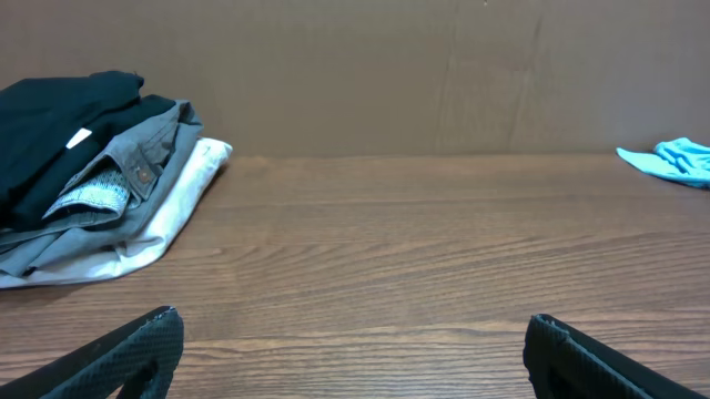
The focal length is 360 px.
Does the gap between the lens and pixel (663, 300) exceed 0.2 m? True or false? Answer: True
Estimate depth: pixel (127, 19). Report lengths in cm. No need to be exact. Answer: 48 cm
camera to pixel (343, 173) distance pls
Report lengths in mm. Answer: 562 mm
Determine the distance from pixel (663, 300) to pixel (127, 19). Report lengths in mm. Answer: 713 mm
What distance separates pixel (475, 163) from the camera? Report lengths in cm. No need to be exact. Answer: 62 cm
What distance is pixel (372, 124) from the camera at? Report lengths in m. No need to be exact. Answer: 0.60 m
